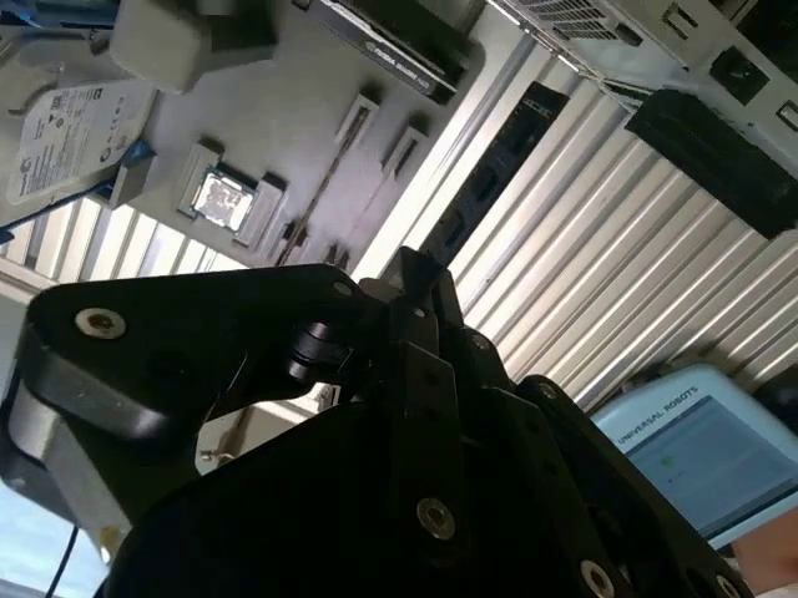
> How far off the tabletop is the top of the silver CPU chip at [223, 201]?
roughly 20 millimetres
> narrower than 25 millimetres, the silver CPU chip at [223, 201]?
no
